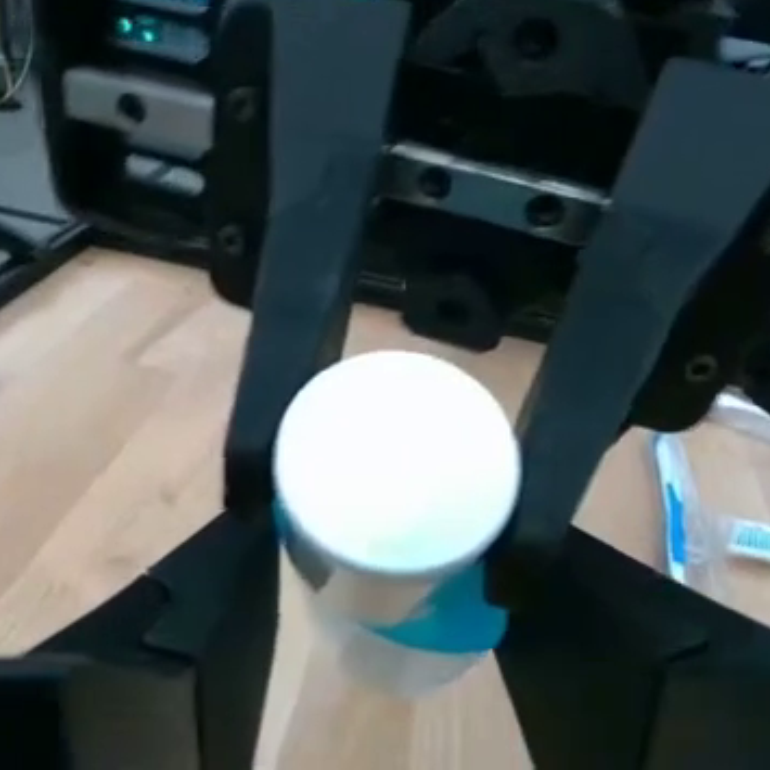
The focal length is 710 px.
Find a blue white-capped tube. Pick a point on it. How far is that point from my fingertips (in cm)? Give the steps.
Where the fingertips would meet: pixel (372, 509), depth: about 11.0 cm
Blue white-capped tube: pixel (395, 454), depth: about 6.9 cm
Ahead = object depth - fingertip depth = 6.9 - 11.0 = -4.1 cm
Right of the fingertips: about -0.1 cm
Down from the fingertips: about -1.2 cm
Distance = sqrt(ahead^2 + right^2 + down^2) = sqrt((-4.1)^2 + (-0.1)^2 + (-1.2)^2) = 4.3 cm
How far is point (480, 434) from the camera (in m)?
0.07
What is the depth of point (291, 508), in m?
0.07
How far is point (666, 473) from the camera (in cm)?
41.9
